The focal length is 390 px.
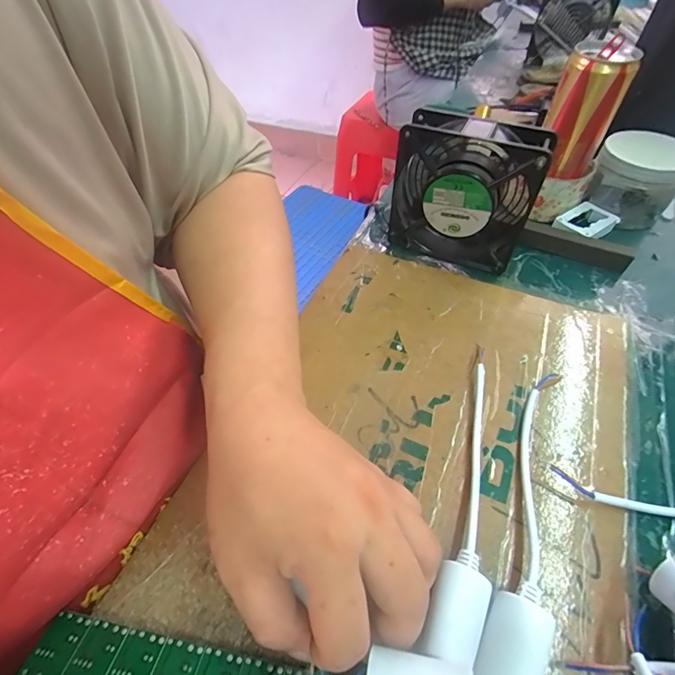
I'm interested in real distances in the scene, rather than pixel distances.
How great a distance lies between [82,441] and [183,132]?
19.0cm

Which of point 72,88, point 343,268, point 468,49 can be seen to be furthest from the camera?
point 468,49

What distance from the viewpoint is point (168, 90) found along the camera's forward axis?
0.742ft

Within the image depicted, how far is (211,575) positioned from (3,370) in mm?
150

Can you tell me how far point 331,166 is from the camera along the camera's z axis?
1.996 metres

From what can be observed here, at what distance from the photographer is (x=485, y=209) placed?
33.4 cm

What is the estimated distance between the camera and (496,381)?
29.4 cm

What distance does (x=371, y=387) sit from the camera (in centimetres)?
29.5

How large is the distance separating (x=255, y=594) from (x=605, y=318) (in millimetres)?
337

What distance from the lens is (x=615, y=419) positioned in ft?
0.897

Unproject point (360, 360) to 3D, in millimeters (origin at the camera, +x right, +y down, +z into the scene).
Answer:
(18, 19, 312)

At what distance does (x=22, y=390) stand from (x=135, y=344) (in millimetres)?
62

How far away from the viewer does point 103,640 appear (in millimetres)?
195

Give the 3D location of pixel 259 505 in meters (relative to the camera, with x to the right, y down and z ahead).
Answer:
(-0.034, 0.073, 0.168)

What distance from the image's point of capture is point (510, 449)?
26.3cm

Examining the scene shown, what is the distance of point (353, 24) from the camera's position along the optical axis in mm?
1566

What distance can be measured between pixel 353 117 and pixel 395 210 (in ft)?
3.502

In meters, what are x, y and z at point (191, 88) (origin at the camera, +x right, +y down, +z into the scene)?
(-0.090, -0.153, 0.240)

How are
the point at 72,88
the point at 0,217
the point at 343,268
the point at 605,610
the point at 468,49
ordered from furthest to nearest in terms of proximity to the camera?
the point at 468,49 > the point at 343,268 > the point at 605,610 > the point at 72,88 > the point at 0,217

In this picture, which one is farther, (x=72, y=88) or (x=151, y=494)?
(x=151, y=494)

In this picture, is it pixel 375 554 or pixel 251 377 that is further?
pixel 251 377

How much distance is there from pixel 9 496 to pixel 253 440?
0.104 m

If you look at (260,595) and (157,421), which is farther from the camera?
(157,421)
